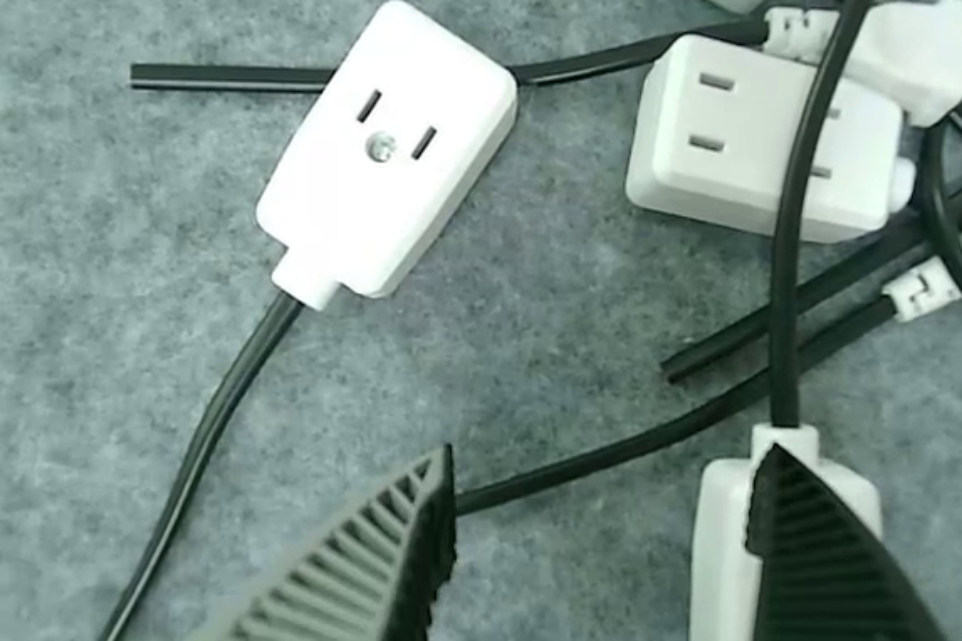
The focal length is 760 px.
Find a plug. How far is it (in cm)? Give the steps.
Pixel: (412, 116)
Opposite edges: (294, 294), (462, 42)
Span in pixels = √((462 − 294)² + (294 − 42)²) = 303 px
Actual span ≈ 4.7 cm
Distance = focal length × actual span / span in pixels = 760 × 4.7 / 303 = 11.8 cm
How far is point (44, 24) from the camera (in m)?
0.125
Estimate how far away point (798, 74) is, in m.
0.123
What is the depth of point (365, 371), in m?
0.130
